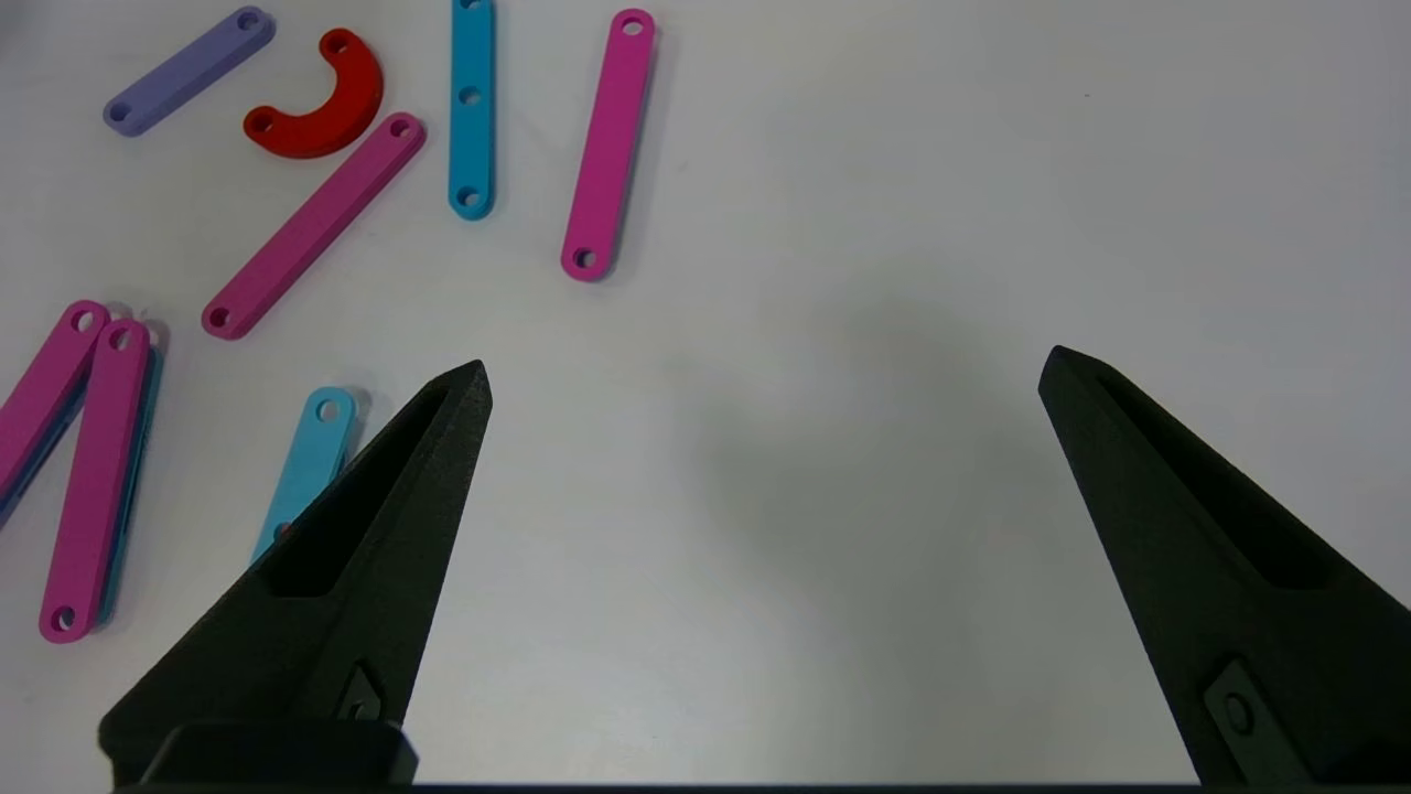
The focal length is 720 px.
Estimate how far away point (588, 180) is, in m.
0.303
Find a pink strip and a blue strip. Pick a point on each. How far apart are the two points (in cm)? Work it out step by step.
Pink strip: at (321, 218), depth ≈ 31.0 cm
Blue strip: at (472, 152), depth ≈ 31.4 cm
Gap in the image plane ≈ 7.1 cm
Depth gap = 31.4 − 31.0 = 0.4 cm
Distance = √(gap in the image plane² + depth gap²) = √(7.1² + 0.4²) = 7.1 cm
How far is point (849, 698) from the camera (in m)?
0.262
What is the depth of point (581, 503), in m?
0.284
